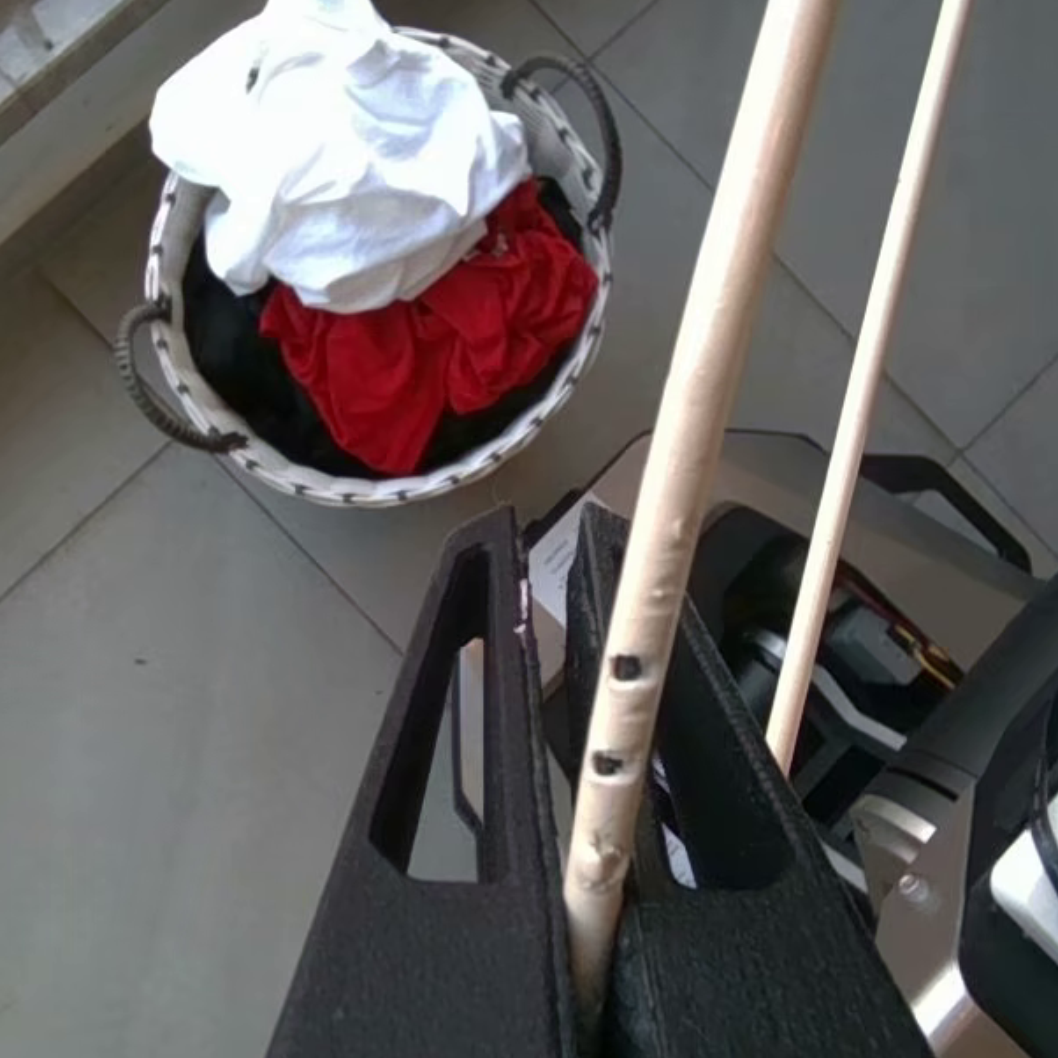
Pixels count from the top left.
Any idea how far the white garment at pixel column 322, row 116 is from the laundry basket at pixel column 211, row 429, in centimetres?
24.2 centimetres
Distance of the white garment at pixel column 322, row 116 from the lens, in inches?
31.3 inches
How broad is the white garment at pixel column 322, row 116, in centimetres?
23.7 centimetres
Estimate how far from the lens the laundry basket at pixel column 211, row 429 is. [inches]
34.9 inches
